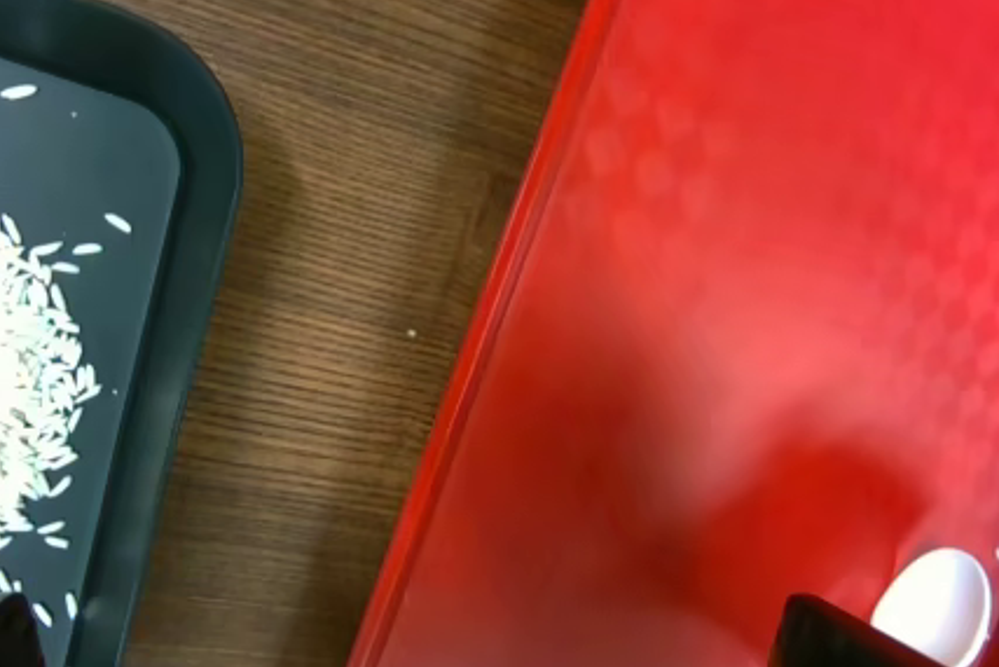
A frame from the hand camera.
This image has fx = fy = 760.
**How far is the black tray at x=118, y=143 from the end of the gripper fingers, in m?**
Approximately 0.133 m.

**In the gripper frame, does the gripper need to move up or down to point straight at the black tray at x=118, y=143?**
Up.

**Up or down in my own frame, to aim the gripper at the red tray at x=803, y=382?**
Down.

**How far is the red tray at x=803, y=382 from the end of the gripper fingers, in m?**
Approximately 0.209 m.

